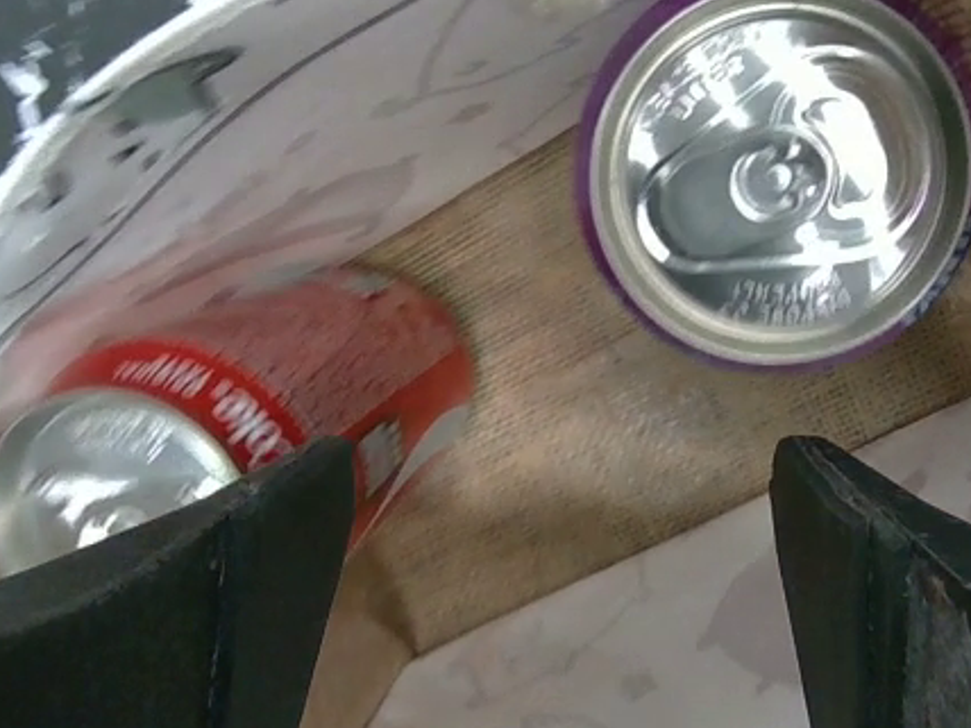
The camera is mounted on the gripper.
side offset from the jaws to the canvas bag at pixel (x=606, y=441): Right by 0.8 cm
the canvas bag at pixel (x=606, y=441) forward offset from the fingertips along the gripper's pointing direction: 6.3 cm
